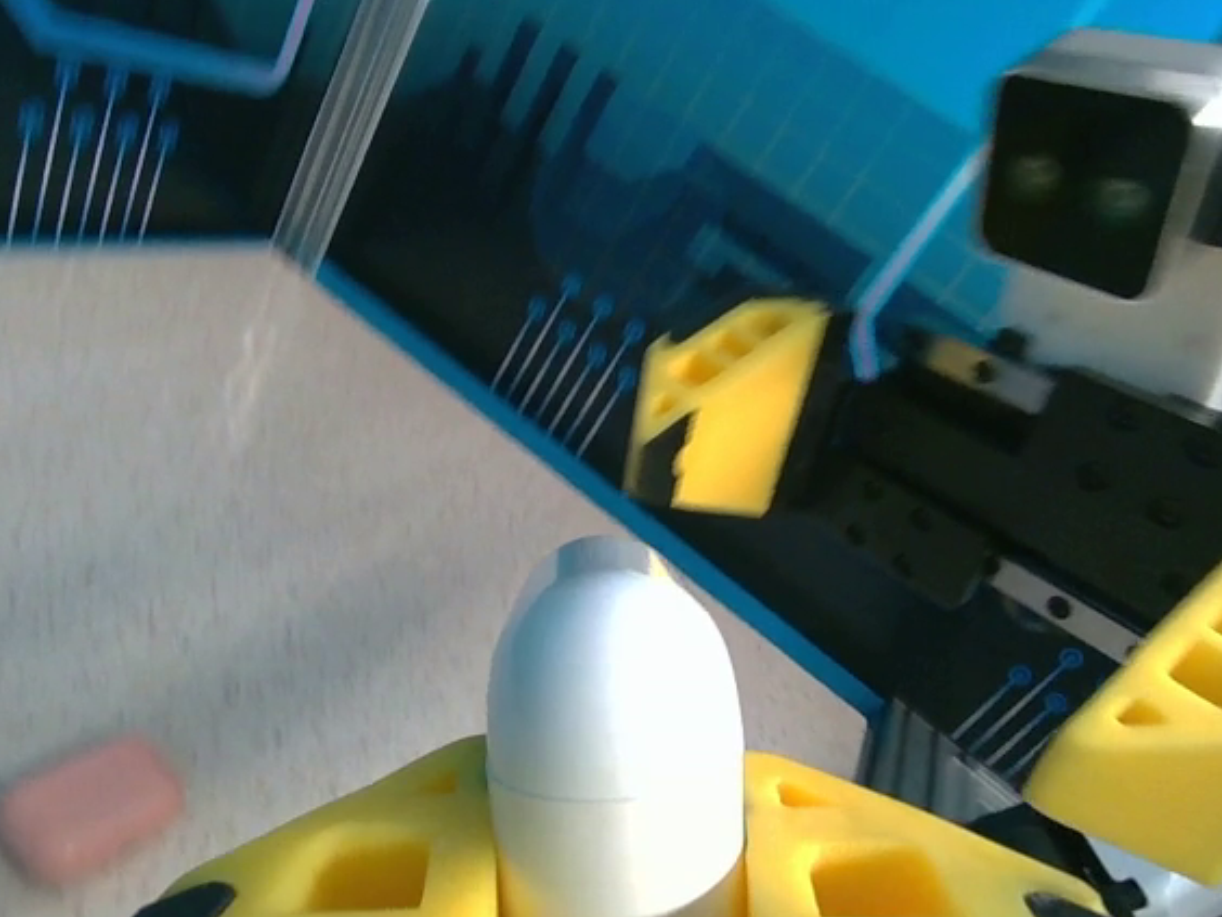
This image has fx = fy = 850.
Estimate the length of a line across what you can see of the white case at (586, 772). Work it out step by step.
Real size ≈ 2.1 cm
Endpoints: (486, 772), (742, 772)
Apparent size = 742 - 486 = 256 px
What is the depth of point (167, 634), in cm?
41.5
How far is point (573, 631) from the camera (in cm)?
6.5
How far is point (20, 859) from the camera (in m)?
0.298
